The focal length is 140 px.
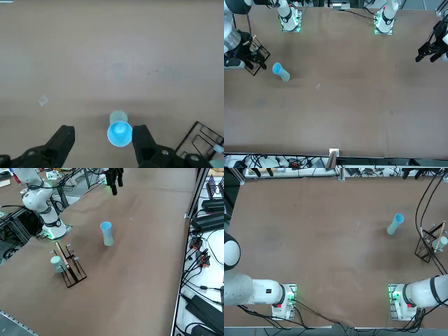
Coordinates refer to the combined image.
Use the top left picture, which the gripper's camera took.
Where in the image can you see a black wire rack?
(201, 134)

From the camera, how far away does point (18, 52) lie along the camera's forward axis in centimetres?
56.5

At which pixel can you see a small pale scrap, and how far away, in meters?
(43, 100), 0.570 meters

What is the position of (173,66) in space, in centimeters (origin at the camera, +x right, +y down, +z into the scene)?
(24.1, -7.7, 53.9)

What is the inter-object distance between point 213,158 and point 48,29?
0.856m

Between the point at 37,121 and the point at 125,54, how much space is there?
1.546ft

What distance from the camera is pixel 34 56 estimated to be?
22.14 inches

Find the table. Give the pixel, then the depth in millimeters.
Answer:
(112, 52), 547 millimeters

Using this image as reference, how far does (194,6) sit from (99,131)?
0.624 meters

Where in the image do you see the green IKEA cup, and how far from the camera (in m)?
[118, 116], 0.501 m

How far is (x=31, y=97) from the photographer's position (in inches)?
22.52

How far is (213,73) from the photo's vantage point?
0.533 m

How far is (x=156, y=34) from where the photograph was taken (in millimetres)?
535

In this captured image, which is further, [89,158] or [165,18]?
[89,158]

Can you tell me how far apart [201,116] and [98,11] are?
59.5 centimetres

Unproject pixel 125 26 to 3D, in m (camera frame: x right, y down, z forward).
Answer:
(0.051, -0.237, 0.539)

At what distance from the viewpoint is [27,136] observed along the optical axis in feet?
1.910

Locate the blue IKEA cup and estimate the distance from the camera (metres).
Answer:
(119, 133), 0.490 metres

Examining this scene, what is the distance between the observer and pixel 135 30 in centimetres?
53.8

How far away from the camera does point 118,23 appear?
0.540 metres

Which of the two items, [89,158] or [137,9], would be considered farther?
[89,158]
